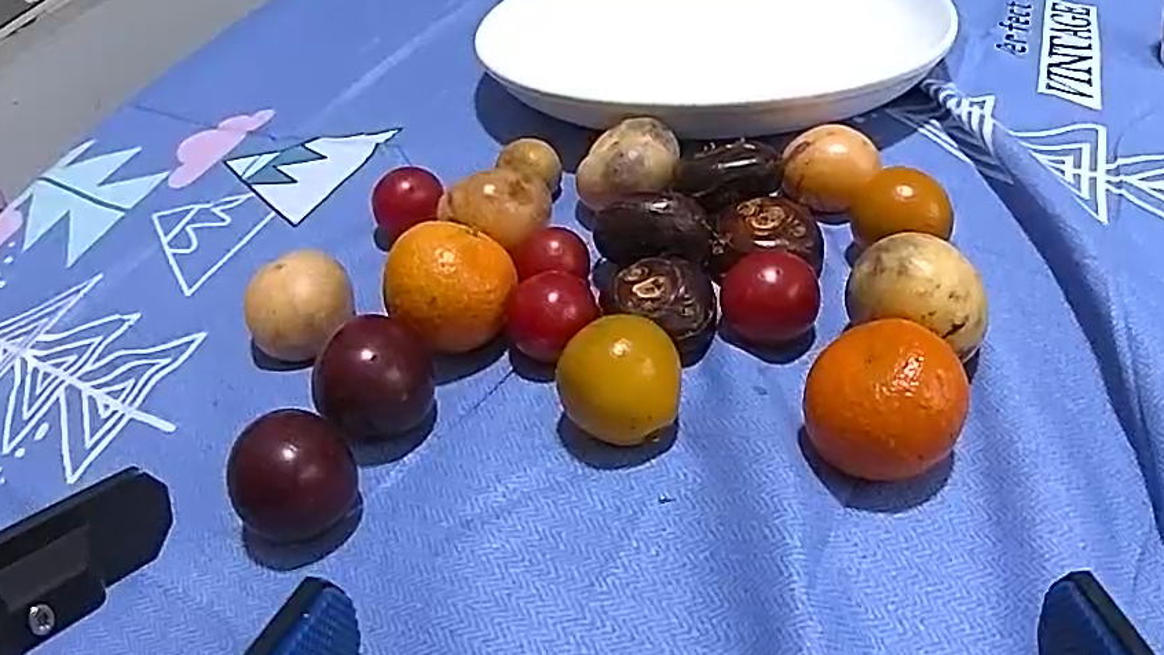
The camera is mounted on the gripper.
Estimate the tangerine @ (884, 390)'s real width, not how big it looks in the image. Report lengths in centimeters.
Best guess: 4.4 centimeters.
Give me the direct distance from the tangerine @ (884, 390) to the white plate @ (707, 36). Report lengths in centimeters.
approx 31.4 centimeters
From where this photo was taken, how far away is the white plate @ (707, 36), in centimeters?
About 46.4 centimeters.
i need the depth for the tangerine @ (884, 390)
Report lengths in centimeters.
Roughly 21.8 centimeters.
